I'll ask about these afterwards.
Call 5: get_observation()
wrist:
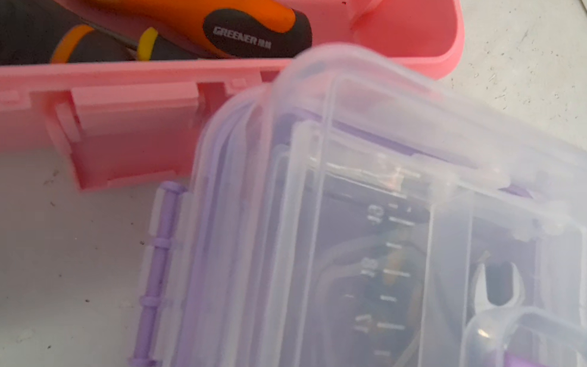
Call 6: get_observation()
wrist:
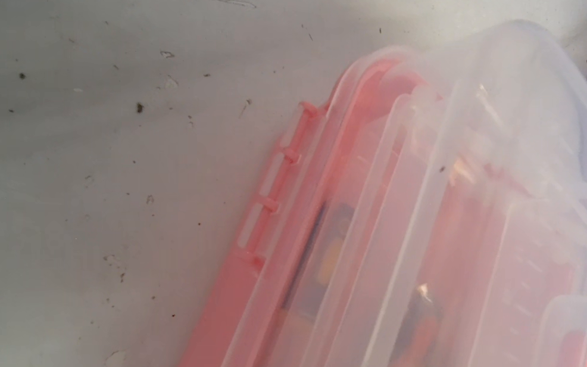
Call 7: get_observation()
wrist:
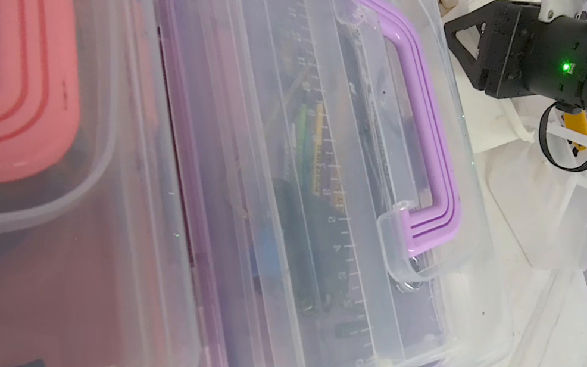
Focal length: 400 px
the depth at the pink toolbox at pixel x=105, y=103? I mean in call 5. 12.8 centimeters
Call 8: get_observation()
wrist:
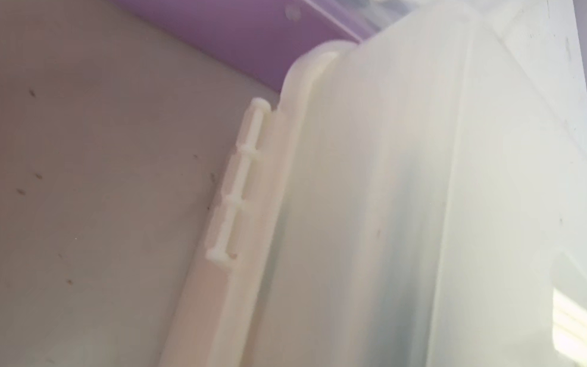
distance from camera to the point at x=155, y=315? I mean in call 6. 16.8 centimeters
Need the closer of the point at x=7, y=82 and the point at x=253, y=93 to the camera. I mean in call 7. the point at x=7, y=82
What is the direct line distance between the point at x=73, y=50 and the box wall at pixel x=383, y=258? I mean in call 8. 14.8 centimeters
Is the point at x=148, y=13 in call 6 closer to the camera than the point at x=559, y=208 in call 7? yes
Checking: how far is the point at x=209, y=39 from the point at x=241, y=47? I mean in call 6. 1.4 centimeters
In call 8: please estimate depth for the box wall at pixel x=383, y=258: 9.3 centimeters
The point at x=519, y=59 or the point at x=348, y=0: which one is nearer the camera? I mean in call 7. the point at x=348, y=0
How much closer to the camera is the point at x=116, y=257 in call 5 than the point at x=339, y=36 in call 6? 4.0 centimeters
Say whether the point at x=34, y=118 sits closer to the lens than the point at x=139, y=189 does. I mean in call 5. yes
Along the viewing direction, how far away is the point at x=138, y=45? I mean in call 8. 19.1 centimeters
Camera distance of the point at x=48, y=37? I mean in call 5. 16.1 centimeters
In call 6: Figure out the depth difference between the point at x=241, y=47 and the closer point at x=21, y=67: 3.5 centimeters
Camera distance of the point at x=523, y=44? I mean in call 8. 43.7 centimeters
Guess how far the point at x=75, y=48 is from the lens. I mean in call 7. 12.9 centimeters
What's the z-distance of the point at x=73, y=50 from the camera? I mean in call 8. 17.8 centimeters
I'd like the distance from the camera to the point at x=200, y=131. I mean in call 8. 19.7 centimeters
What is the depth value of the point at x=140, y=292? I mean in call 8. 16.7 centimeters
